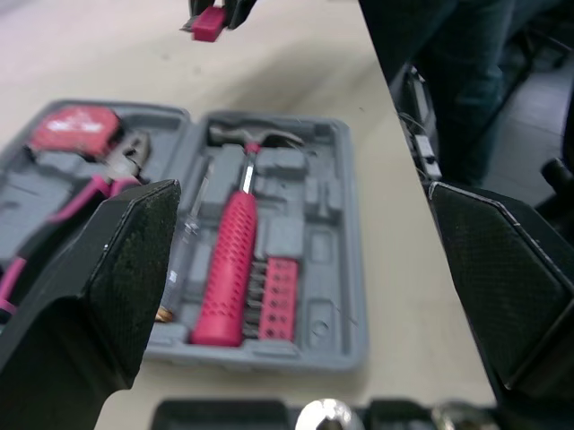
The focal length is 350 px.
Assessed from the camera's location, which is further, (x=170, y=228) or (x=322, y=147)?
(x=322, y=147)

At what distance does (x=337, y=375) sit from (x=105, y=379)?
123mm

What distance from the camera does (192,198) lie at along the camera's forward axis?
0.772 feet

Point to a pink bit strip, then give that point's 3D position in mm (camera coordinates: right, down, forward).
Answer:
(277, 301), at (-5, 44, 177)

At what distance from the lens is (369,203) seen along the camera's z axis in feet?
0.824

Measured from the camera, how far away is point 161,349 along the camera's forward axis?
0.521ft

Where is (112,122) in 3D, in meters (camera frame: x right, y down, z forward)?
(-0.135, -0.072, 0.270)

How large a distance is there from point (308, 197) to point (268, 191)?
0.101 ft

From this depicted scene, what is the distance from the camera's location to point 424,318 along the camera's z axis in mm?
186

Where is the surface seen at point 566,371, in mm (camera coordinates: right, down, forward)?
(45, 25, 56)

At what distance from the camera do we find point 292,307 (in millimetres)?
176

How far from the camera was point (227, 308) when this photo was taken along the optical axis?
0.173 meters

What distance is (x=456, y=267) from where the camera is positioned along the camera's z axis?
8.6 cm

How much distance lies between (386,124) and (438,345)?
0.713ft

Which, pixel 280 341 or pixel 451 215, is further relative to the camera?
pixel 280 341

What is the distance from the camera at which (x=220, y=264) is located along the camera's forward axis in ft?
0.627

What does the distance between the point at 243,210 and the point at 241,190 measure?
0.080 feet

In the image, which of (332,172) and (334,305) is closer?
(334,305)
